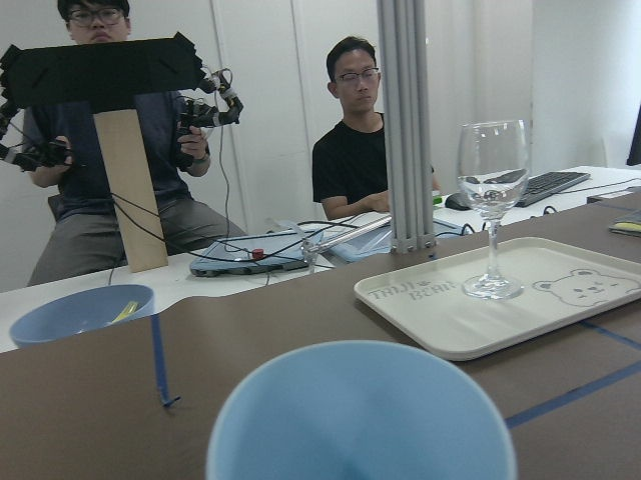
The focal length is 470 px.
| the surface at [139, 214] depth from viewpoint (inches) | 45.3 |
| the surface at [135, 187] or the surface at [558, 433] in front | surface at [558, 433] |
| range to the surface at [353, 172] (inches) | 69.7 |
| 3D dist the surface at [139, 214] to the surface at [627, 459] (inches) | 42.9 |
